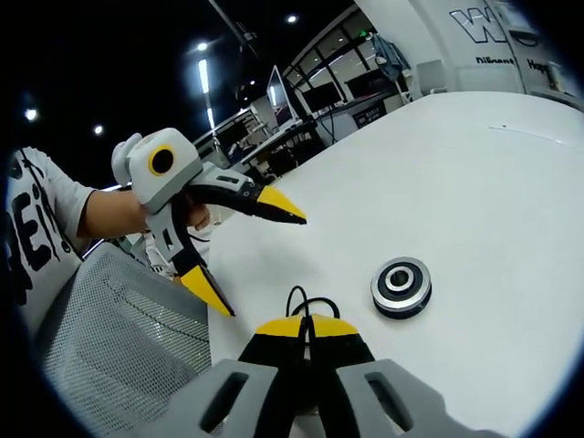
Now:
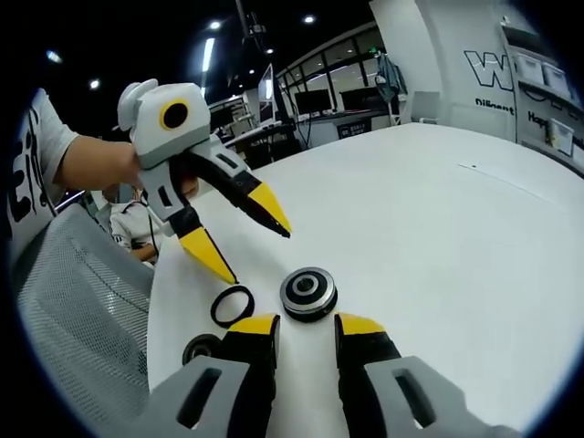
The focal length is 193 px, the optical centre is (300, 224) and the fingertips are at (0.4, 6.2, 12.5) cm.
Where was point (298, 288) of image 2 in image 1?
[392, 283]
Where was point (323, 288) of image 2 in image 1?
[419, 282]
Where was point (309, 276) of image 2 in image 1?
[403, 269]
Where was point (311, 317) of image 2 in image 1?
[406, 313]
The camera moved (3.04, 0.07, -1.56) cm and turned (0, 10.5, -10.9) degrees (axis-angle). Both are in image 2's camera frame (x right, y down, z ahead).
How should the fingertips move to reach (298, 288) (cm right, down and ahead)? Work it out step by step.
Match in image 1: (392, 283)
Lens distortion: too large to triangulate
Estimated depth ≈ 13.6 cm
Right of the camera ≈ -0.1 cm
Down from the camera ≈ 4.7 cm
From the fingertips = (right, down, depth) - fingertips = (-0.1, 4.7, 13.6) - (0.4, 6.2, 12.5) = (-0.5, -1.5, 1.1) cm
Between the fingers? maybe
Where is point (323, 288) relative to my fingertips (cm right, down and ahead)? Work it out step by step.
Match in image 1: (419, 282)
Lens distortion: too large to triangulate
Estimated depth ≈ 13.2 cm
Right of the camera ≈ 1.6 cm
Down from the camera ≈ 4.6 cm
From the fingertips = (right, down, depth) - fingertips = (1.6, 4.6, 13.2) - (0.4, 6.2, 12.5) = (1.2, -1.6, 0.7) cm
Between the fingers? maybe
